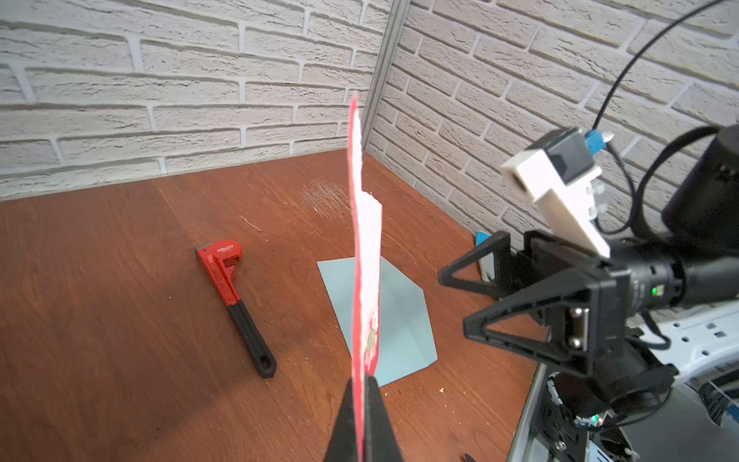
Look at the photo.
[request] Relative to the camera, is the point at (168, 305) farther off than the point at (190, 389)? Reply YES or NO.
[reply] YES
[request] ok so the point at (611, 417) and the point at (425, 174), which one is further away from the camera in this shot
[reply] point at (425, 174)
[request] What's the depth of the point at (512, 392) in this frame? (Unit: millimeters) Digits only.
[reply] 421
